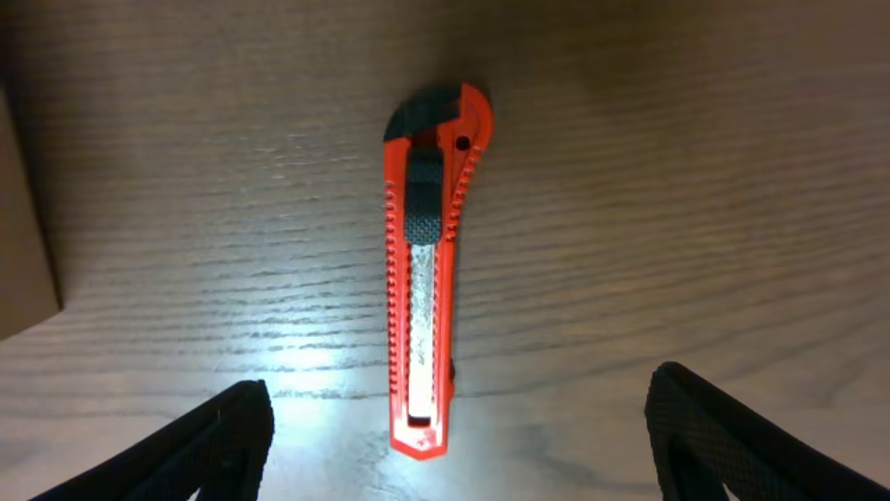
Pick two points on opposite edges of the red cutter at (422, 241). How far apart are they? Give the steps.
Real size ≈ 14.0 cm
Endpoints: (394, 446), (444, 88)
Apparent size = √((444 − 394)² + (446 − 88)²) = 361 px
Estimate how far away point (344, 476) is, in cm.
19.8
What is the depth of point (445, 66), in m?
0.159
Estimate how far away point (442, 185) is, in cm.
15.7
